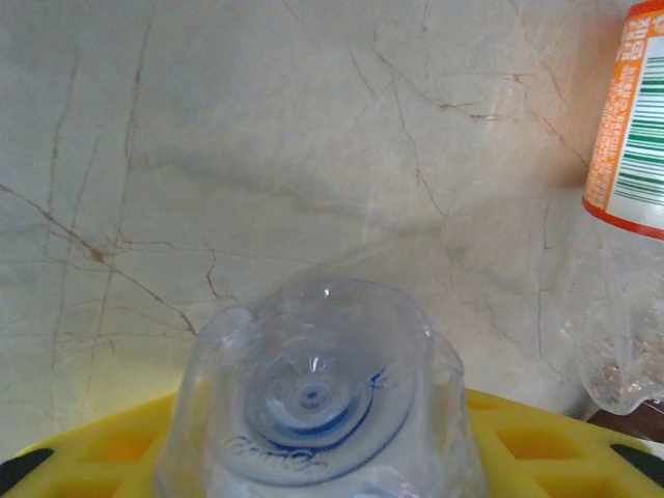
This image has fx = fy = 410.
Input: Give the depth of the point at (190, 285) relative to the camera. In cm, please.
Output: approximately 8 centimeters
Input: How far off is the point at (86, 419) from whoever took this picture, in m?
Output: approximately 0.08 meters
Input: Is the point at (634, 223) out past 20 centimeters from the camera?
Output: no
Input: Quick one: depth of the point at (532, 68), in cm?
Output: approximately 8 centimeters
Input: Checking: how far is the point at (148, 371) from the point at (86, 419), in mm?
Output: approximately 15 millimeters
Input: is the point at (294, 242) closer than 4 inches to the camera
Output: yes
